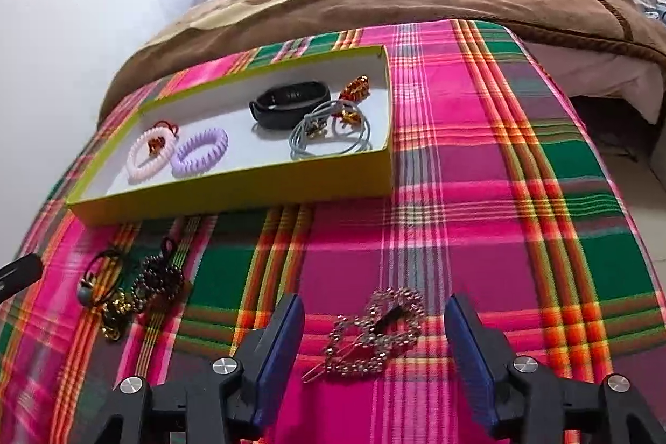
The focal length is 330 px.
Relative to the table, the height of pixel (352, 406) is 0 mm.
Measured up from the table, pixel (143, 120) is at 15 mm.
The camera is 136 mm above the table.
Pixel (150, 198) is 24 mm above the table.
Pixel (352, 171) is 22 mm above the table.
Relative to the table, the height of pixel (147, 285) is 18 mm.
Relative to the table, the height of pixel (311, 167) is 28 mm.
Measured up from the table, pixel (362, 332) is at 0 mm.
